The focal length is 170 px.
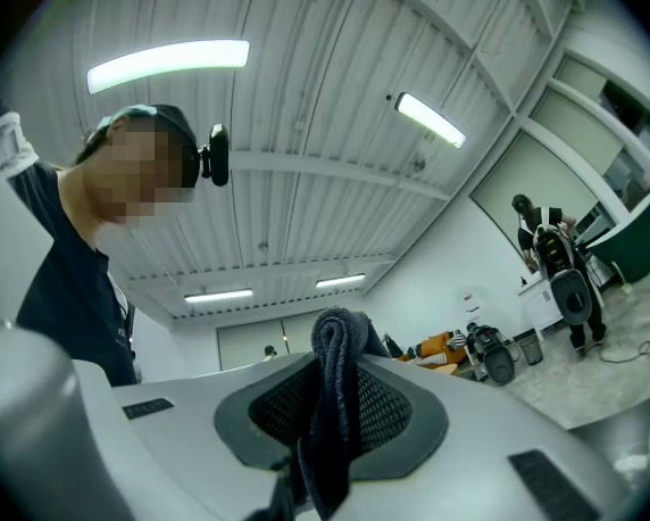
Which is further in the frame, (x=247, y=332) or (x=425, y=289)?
(x=247, y=332)

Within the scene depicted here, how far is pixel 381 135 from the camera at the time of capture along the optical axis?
1708mm

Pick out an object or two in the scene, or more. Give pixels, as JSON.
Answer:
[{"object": "cloth", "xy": [333, 377]}]

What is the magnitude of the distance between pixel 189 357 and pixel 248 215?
12.735 feet

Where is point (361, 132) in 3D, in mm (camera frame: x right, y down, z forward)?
(391, -1414, 1633)

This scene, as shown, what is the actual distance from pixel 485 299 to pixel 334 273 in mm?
3270

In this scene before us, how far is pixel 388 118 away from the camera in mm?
1540

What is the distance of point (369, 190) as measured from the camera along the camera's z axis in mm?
2374

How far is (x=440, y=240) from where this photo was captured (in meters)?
3.15

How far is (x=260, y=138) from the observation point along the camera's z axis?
143.0 centimetres

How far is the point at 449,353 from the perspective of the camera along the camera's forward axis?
2.34 metres

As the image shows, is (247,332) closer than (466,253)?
No

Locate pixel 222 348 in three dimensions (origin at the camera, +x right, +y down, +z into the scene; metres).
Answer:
(-2.677, 2.236, 3.762)

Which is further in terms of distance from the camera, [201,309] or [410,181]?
[201,309]

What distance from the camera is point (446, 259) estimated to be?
119.89 inches

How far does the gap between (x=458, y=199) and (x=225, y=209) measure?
3.92 m

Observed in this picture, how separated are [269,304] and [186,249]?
2765 mm

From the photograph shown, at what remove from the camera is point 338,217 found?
2651 millimetres
